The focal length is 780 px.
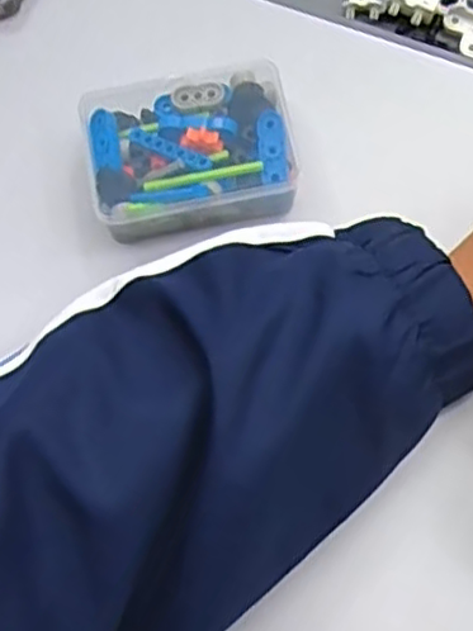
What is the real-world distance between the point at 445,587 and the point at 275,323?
13.4 centimetres

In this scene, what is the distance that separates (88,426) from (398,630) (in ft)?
0.502

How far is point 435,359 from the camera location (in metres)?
0.307

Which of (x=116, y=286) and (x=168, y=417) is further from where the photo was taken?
(x=116, y=286)

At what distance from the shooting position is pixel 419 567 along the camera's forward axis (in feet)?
1.083

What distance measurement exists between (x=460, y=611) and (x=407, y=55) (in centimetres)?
26.6

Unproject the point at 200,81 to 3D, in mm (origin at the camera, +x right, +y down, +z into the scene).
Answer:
(-17, -110, 366)

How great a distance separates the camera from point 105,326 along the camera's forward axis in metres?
0.315

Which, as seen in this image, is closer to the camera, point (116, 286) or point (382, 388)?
point (382, 388)

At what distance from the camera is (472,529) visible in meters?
0.335

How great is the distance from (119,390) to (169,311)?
1.47 inches

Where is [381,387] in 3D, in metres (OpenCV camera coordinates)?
(0.055, 0.027, 0.300)

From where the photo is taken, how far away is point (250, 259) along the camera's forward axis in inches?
12.95

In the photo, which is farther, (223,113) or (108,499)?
(223,113)

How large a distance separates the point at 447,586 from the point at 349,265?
140mm

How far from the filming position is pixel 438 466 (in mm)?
343

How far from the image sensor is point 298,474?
295 mm

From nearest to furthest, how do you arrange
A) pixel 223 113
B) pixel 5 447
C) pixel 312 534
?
pixel 5 447 → pixel 312 534 → pixel 223 113

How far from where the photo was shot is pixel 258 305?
12.00 inches

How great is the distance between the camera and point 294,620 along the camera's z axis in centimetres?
32.6

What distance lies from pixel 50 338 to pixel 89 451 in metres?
0.055

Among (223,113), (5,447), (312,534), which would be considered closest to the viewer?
(5,447)

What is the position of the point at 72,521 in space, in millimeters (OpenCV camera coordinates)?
(-59, 74, 284)
